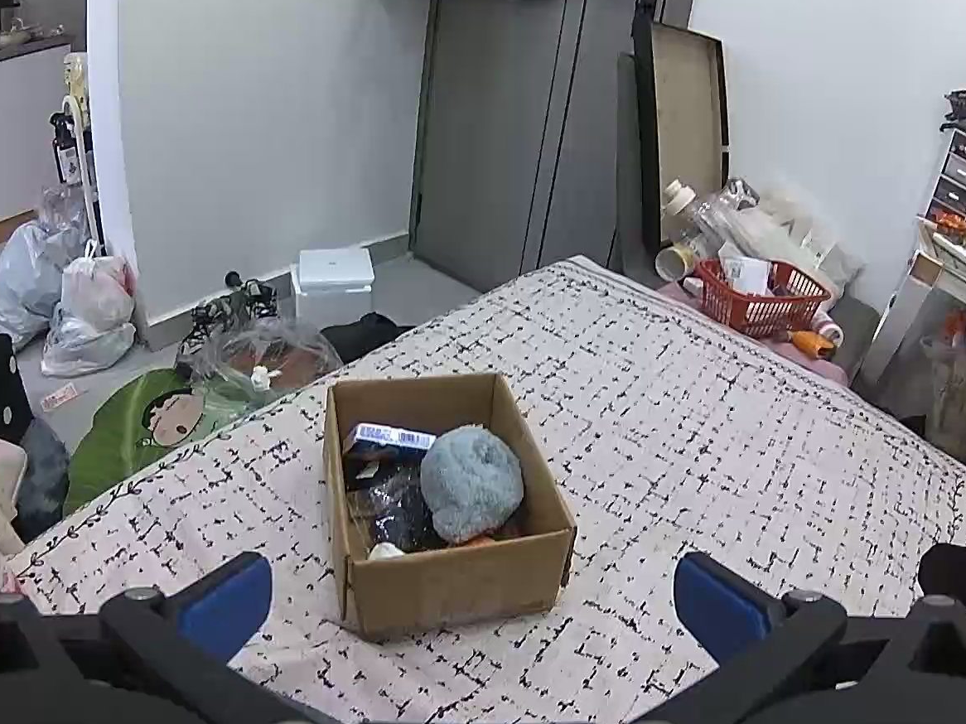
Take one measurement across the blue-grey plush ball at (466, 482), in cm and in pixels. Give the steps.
Actual size ≈ 8.0 cm
Edges: (425, 498), (519, 463)
Size in the image = √((519 − 425)² + (498 − 463)²) = 100 px
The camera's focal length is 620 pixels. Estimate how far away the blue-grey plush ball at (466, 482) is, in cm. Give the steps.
Depth = focal length × actual size / size in the image = 620 × 8.0 / 100 = 49.6 cm
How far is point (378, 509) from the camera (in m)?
0.481
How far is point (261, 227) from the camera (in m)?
1.520
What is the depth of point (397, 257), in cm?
195.7
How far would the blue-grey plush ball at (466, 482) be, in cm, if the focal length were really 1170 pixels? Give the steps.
Depth = focal length × actual size / size in the image = 1170 × 8.0 / 100 = 93.6 cm
